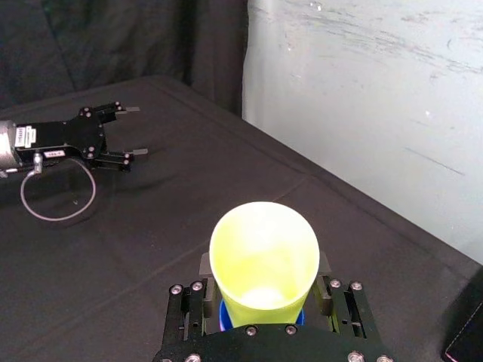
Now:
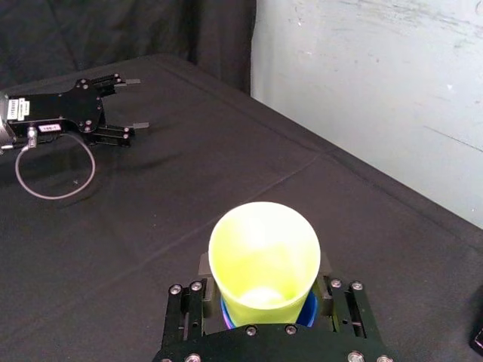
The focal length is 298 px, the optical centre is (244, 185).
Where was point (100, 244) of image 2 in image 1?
[100, 264]
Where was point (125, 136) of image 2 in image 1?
[126, 161]
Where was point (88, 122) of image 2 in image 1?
[91, 149]
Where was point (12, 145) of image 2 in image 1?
[16, 169]
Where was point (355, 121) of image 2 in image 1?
[342, 142]
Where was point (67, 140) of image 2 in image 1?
[68, 163]
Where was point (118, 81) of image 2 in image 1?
[119, 108]
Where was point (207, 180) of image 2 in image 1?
[202, 202]
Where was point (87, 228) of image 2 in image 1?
[87, 249]
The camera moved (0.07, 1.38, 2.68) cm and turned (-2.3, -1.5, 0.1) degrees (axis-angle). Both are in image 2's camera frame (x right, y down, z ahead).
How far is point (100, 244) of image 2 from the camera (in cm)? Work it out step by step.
In image 1: (100, 264)
Lens distortion: small
Corrected for the turn = (100, 264) rotated by (2.3, 1.5, -0.1) degrees = (111, 251)
Shift in x = 111 - 100 = 11 px
Pixels from centre = 111 - 244 = -133 px
Depth = (focal length * move right - pixels from centre * move ahead) / shift = (298 * 0.07 - (-133) * 2.68) / 11 = (20.86 - (-356.44)) / 11 = 377.3 / 11 = 34.3 cm
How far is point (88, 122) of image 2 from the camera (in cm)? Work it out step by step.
In image 1: (91, 149)
Lens distortion: small
Corrected for the turn = (91, 149) rotated by (2.3, 1.5, -0.1) degrees = (100, 138)
Shift in y = 138 - 122 = 16 px
Pixels from centre = 138 - 185 = -47 px
Depth = (focal length * move down - pixels from centre * move ahead) / shift = (298 * 1.38 - (-47) * 2.68) / 16 = (411.24 - (-125.96)) / 16 = 537.2 / 16 = 33.6 cm
